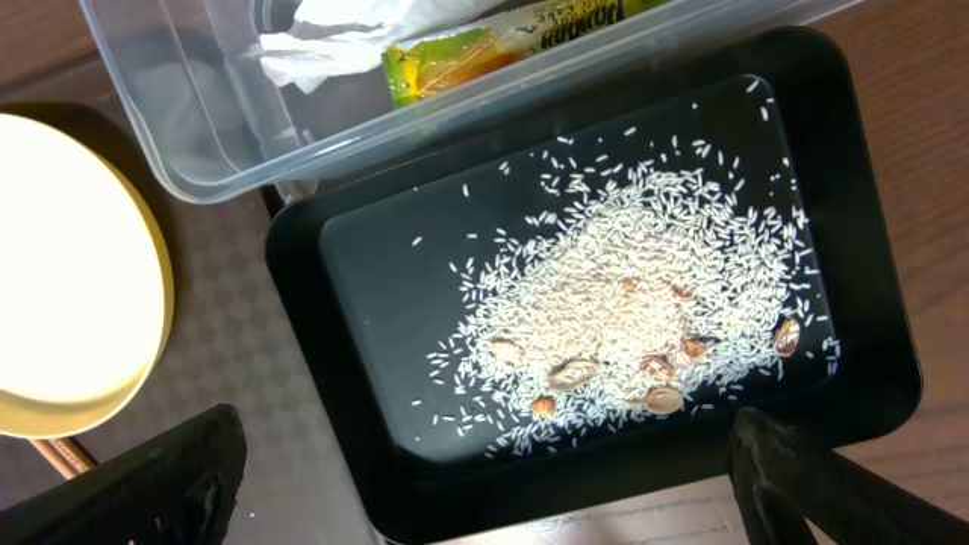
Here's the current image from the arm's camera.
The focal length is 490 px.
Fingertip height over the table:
172 millimeters
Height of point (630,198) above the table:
0 millimeters
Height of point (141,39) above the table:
80 millimeters
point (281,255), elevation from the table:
23 millimeters
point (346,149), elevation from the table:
91 millimeters
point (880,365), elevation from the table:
19 millimeters
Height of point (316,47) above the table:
20 millimeters
